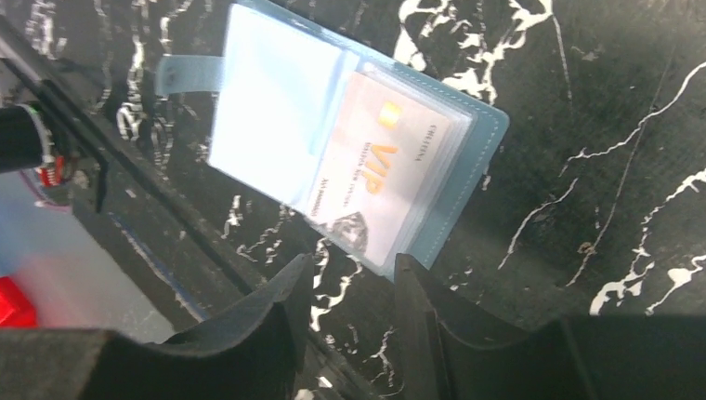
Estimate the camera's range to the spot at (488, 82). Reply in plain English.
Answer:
From where the picture was taken, the spot at (488, 82) is about 16.8 cm away.
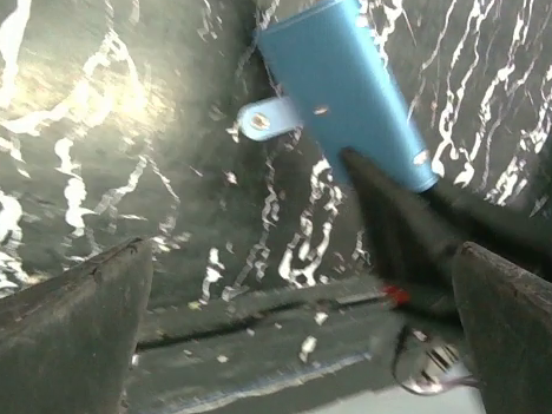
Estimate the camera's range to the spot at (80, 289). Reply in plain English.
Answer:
From where the picture was taken, the spot at (80, 289) is about 11.1 cm away.
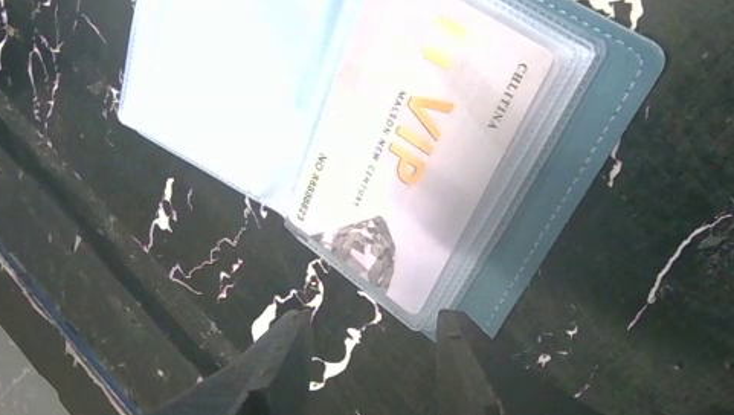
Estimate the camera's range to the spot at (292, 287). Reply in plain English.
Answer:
From where the picture was taken, the spot at (292, 287) is about 24.3 cm away.
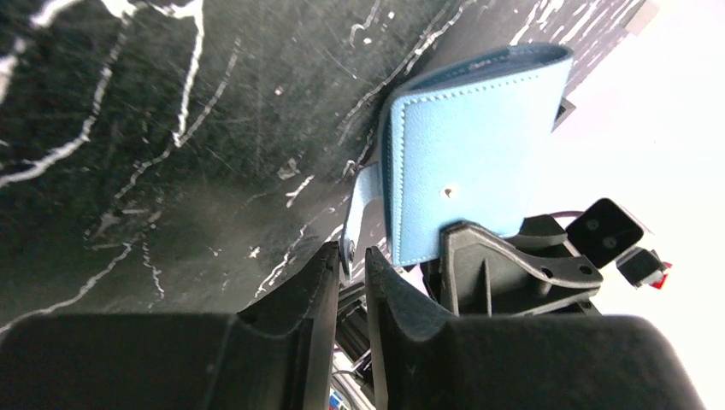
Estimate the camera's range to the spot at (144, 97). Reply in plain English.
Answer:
From where the picture was taken, the spot at (144, 97) is about 6.5 cm away.
